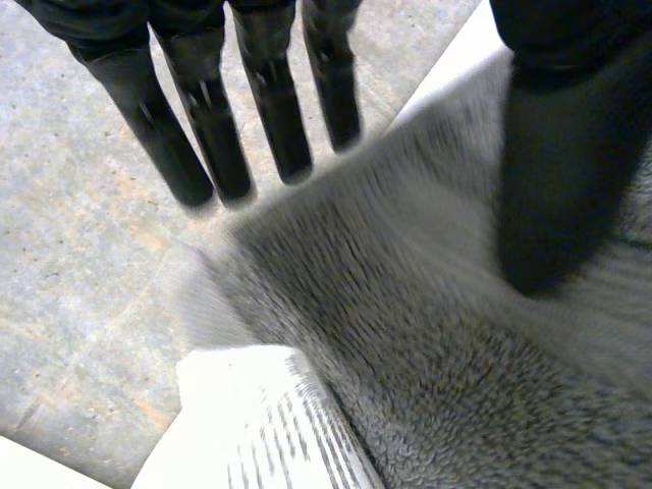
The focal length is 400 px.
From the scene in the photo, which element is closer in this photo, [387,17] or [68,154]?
[68,154]

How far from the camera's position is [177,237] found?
1.524 feet

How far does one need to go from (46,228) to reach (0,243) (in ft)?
0.150

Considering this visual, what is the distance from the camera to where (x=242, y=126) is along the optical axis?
475 millimetres

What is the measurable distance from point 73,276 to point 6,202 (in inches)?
3.97

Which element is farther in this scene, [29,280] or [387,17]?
[387,17]

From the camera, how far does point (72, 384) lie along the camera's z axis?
445mm

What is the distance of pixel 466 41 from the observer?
0.472m

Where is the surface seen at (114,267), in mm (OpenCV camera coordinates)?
(-239, 22, 449)

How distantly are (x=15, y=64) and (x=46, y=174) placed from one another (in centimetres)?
11.4

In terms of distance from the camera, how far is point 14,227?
1.381 ft

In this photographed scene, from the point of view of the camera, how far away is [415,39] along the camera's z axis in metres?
0.529

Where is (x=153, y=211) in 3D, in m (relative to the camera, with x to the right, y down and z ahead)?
(-0.198, -0.042, 0.455)

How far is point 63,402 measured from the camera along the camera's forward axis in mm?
444

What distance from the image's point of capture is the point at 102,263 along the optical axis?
0.445m

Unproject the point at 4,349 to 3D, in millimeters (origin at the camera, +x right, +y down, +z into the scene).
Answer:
(-346, 110, 426)

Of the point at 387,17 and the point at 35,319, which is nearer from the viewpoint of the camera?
the point at 35,319

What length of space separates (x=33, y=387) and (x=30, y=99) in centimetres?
31.1

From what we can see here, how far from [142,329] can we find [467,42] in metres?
0.507

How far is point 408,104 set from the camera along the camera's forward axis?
1.695 ft

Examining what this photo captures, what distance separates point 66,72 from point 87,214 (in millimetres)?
152
